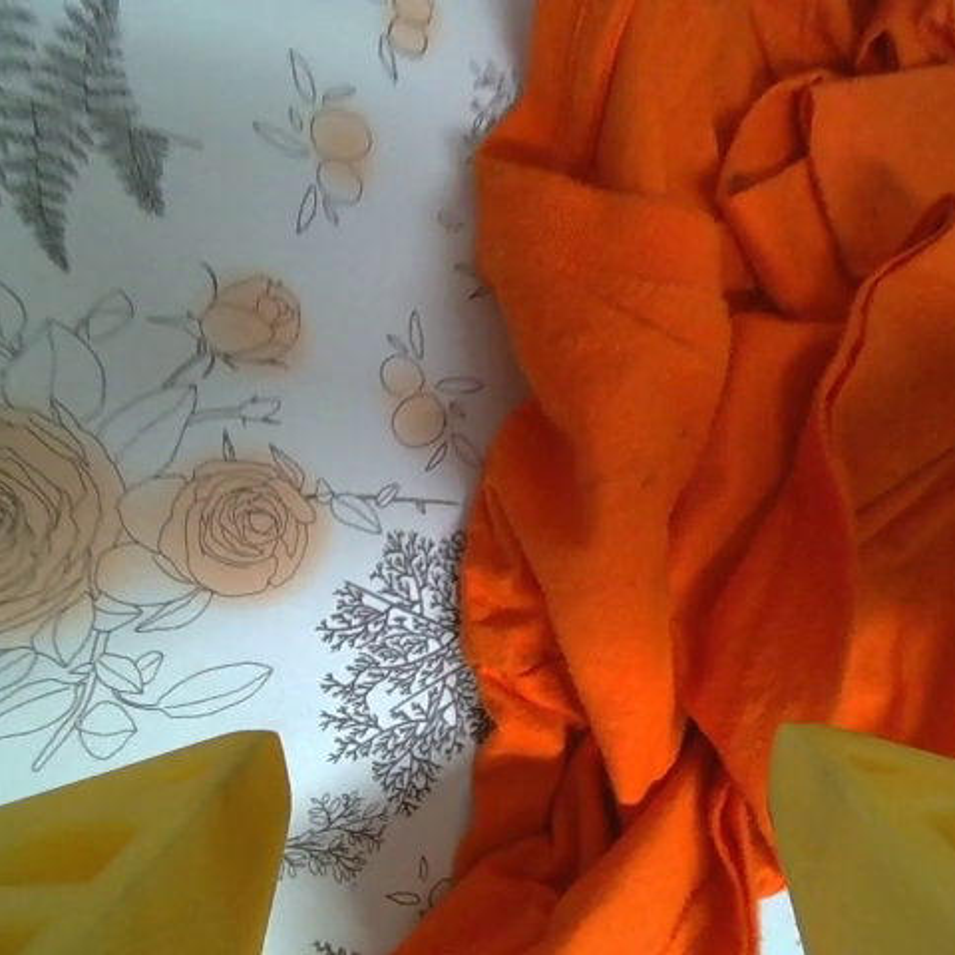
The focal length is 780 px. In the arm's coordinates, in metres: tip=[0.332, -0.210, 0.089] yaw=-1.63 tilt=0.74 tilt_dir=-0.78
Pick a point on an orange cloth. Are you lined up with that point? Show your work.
Orange cloth: pixel (782, 492)
Spot straight below the gripper: (341, 676)
Gap right in the picture ≈ 0.102 m
Gap up in the picture ≈ 0.037 m
Picture right, in the arm's axes = (cos(yaw), sin(yaw)) = (cos(-1.63), sin(-1.63)) = (-0.059, -0.998)
Picture up, in the arm's axes = (-sin(yaw), cos(yaw)) = (0.998, -0.059)
Move = gap right * picture right + gap up * picture up = 0.102 * (-0.059, -0.998) + 0.037 * (0.998, -0.059) = (0.031, -0.104) m
Target = tip + move = (0.332, -0.210) + (0.031, -0.104) = (0.363, -0.314) m
Length of the move = sqrt(0.031^2 + (-0.104)^2) = 0.109 m
Lined up (within 0.02 m)? 0.109 >= 0.02, so no
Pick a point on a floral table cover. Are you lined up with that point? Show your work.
Floral table cover: pixel (186, 323)
Spot straight below the gripper: (341, 676)
Gap right in the picture ≈ -0.031 m
Gap up in the picture ≈ 0.068 m
Picture right, in the arm's axes = (cos(yaw), sin(yaw)) = (cos(-1.63), sin(-1.63)) = (-0.059, -0.998)
Picture up, in the arm's axes = (-sin(yaw), cos(yaw)) = (0.998, -0.059)
Move = gap right * picture right + gap up * picture up = -0.031 * (-0.059, -0.998) + 0.068 * (0.998, -0.059) = (0.070, 0.027) m
Target = tip + move = (0.332, -0.210) + (0.070, 0.027) = (0.402, -0.183) m
Length of the move = sqrt(0.070^2 + 0.027^2) = 0.075 m
Lined up (within 0.02 m)? 0.075 >= 0.02, so no
